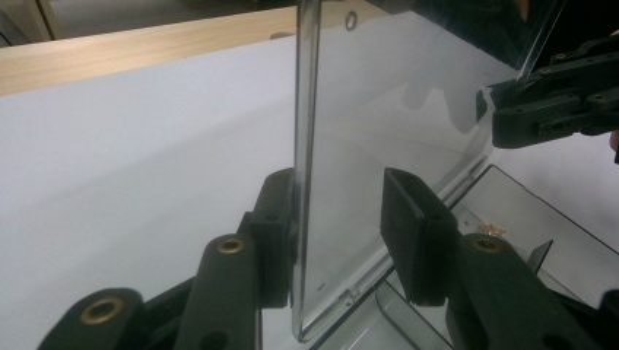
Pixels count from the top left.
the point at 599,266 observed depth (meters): 0.201
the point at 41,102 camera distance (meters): 0.224
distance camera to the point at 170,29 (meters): 0.369
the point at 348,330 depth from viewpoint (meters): 0.168
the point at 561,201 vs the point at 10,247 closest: point at 10,247
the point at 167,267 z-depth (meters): 0.171
